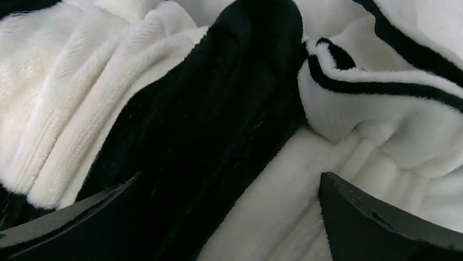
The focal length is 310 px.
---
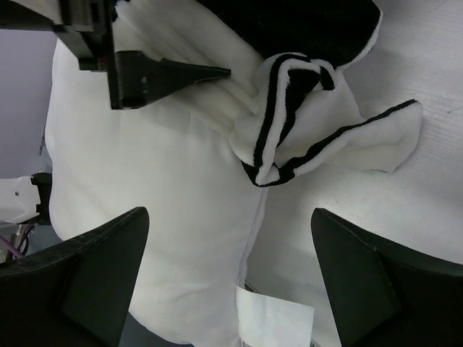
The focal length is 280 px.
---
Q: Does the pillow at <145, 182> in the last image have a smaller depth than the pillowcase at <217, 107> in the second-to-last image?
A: no
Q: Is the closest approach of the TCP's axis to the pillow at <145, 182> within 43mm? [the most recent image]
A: no
